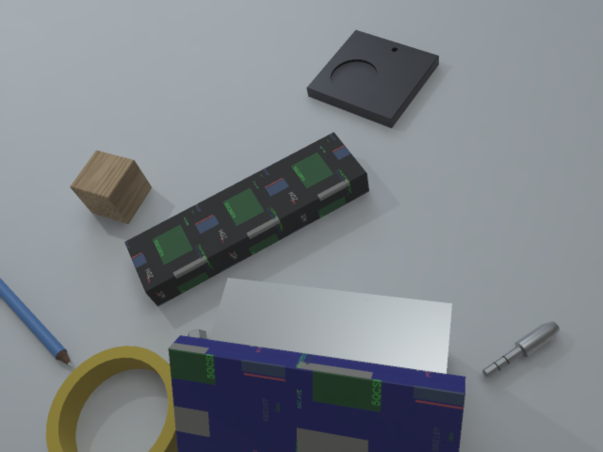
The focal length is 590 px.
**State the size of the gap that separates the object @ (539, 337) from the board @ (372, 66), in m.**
0.21

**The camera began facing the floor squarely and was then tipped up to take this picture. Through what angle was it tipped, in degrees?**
34

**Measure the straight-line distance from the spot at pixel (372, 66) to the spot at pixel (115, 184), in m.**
0.25

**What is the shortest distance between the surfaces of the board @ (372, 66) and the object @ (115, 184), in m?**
0.17

